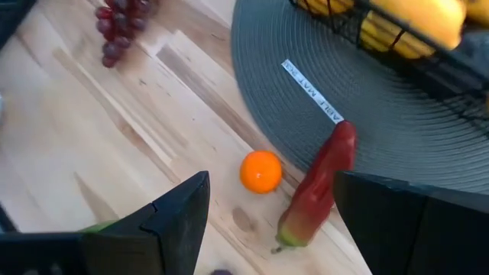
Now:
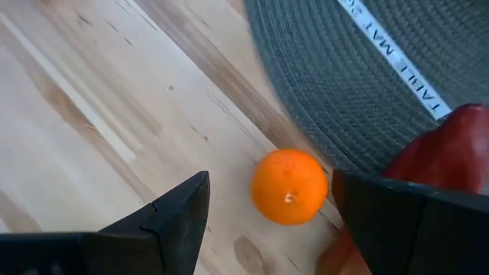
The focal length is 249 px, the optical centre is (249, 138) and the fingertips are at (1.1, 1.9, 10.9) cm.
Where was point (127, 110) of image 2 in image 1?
[168, 134]
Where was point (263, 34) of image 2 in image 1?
[245, 87]
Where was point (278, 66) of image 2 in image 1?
[254, 105]
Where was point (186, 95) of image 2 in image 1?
[202, 123]
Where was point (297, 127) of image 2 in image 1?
[266, 138]
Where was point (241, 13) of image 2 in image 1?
[232, 75]
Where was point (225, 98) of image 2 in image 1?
[225, 124]
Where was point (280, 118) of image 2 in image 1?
[256, 133]
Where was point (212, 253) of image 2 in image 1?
[220, 220]
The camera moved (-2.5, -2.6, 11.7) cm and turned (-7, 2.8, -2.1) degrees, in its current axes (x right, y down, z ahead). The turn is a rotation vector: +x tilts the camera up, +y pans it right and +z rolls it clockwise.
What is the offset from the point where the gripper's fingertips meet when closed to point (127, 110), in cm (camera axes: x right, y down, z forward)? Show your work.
In image 1: (168, 134)
Lens distortion: small
Corrected for the turn = (168, 134) rotated by (7, -2.8, 2.1) degrees = (154, 100)
Shift in x = 154 - 127 = 27 px
Pixels from centre = 154 - 249 = -95 px
Depth = (focal length × move right - pixels from centre × move ahead) / shift = (249 × (-2.5) - (-95) × 11.7) / 27 = (-622.5 - (-1111.5)) / 27 = 489 / 27 = 18.1 cm
Right of the camera = (x - centre x) × depth / focal length = (127 - 249) × 18.1 / 249 = -8.9 cm
Down from the camera = (y - centre y) × depth / focal length = (110 - 138) × 18.1 / 249 = -2.0 cm
Offset = (right, down, depth) - fingertips = (-8.9, -2.0, 18.1) - (1.1, 1.9, 10.9) = (-10.0, -3.9, 7.2) cm
Between the fingers? no
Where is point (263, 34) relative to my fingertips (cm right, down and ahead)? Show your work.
In image 1: (245, 87)
Lens distortion: small
Corrected for the turn = (245, 87) rotated by (7, -2.8, 2.1) degrees = (235, 54)
Shift in x = 235 - 263 = -28 px
Pixels from centre = 235 - 249 = -14 px
Depth = (focal length × move right - pixels from centre × move ahead) / shift = (249 × (-2.5) - (-14) × 11.7) / (-28) = (-622.5 - (-163.8)) / (-28) = -458.7 / (-28) = 16.4 cm
Right of the camera = (x - centre x) × depth / focal length = (263 - 249) × 16.4 / 249 = 0.9 cm
Down from the camera = (y - centre y) × depth / focal length = (34 - 138) × 16.4 / 249 = -6.8 cm
Offset = (right, down, depth) - fingertips = (0.9, -6.8, 16.4) - (1.1, 1.9, 10.9) = (-0.2, -8.7, 5.5) cm
Between the fingers? no
